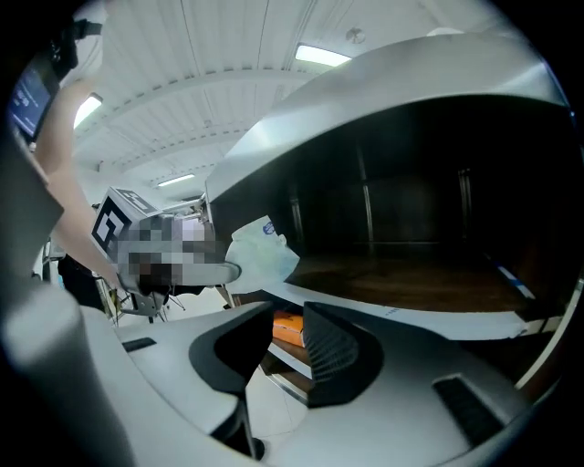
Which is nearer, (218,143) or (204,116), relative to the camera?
(204,116)

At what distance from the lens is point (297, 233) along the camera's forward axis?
0.700 metres

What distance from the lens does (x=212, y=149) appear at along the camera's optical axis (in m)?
2.586

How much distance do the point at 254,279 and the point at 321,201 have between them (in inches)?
19.10

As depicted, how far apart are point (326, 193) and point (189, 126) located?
2.945 m

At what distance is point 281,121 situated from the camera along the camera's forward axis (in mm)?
154

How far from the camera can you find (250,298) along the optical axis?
44.4 cm

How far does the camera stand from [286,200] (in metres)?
0.647

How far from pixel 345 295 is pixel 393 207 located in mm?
375

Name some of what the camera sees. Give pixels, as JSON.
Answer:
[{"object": "packet", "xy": [260, 251]}]

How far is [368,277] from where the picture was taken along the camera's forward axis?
249mm

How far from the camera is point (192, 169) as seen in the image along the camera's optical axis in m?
3.118

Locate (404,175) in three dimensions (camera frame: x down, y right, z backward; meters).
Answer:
(-0.184, 0.365, -0.353)

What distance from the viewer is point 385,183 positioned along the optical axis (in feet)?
1.315

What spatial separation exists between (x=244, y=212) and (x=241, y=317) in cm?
45.2

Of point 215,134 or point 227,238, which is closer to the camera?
point 227,238

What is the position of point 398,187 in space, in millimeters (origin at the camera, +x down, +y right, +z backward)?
(-148, 352, -377)

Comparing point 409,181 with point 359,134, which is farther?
point 409,181
